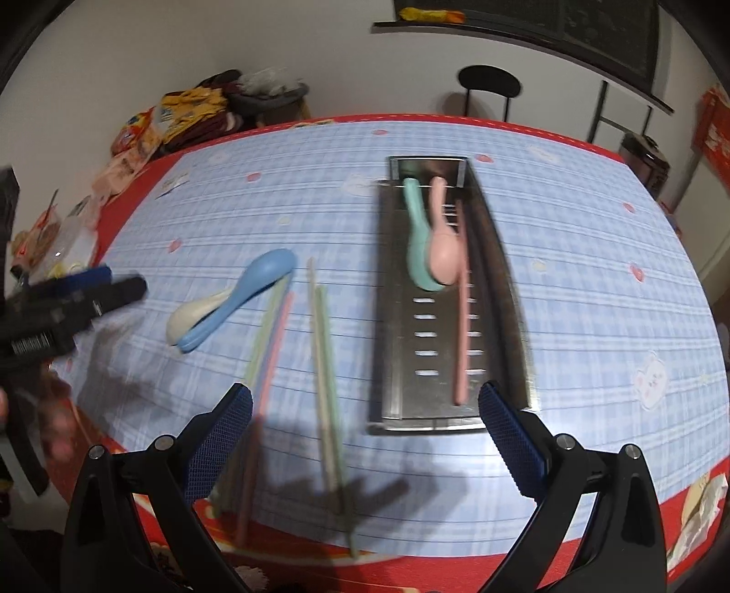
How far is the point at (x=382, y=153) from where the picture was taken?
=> 37.9 centimetres
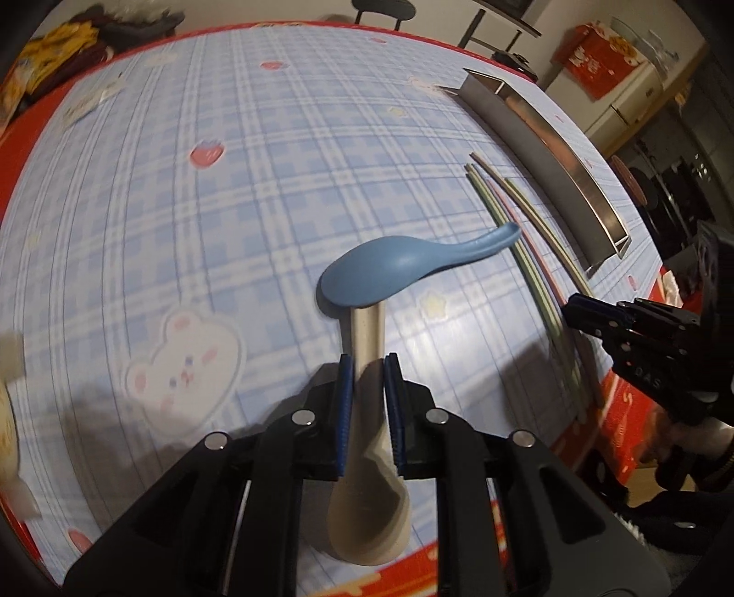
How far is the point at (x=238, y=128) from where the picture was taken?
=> 16.8 centimetres
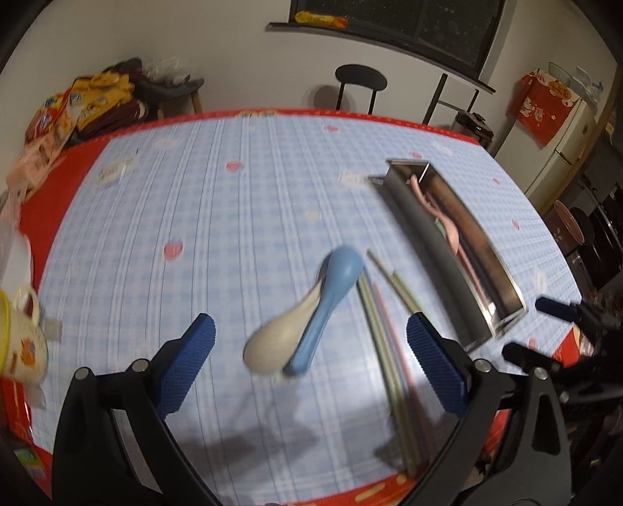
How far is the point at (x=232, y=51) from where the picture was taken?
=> 78.5 centimetres
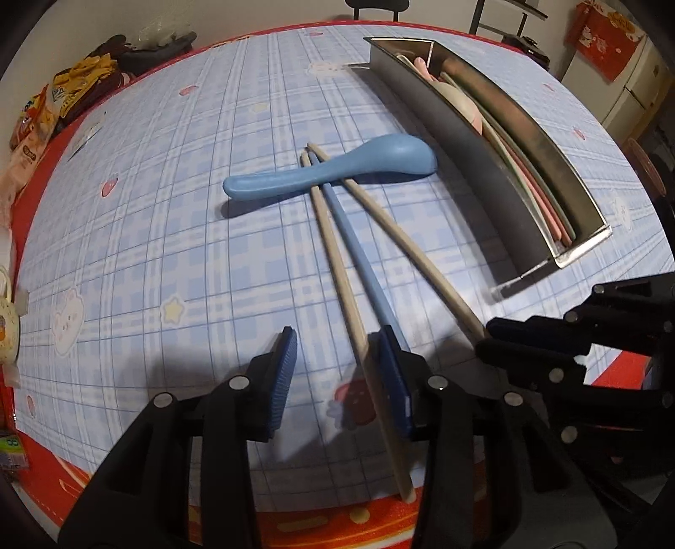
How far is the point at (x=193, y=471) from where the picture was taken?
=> 9.8 centimetres
